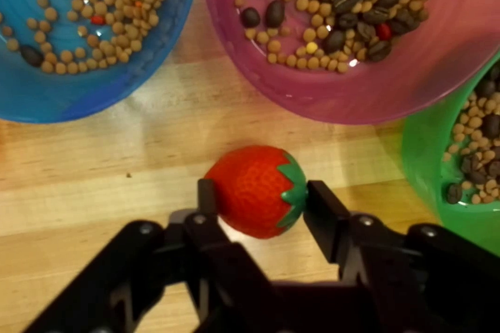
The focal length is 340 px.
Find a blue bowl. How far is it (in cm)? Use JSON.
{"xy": [32, 98], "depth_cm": 14.6}
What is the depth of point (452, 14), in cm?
14.4
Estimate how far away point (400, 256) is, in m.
0.097
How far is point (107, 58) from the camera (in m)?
0.165
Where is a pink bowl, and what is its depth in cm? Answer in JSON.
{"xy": [312, 97], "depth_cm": 15.6}
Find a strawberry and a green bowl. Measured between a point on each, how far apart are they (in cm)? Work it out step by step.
Strawberry: pixel (250, 190), depth ≈ 14.9 cm
Green bowl: pixel (425, 160), depth ≈ 14.8 cm
Offset across the image ≈ 7.6 cm
Depth offset = 14.9 - 14.8 = 0.1 cm
Straight-line distance = √(offset across the image² + depth offset²) = √(7.6² + 0.1²) = 7.6 cm
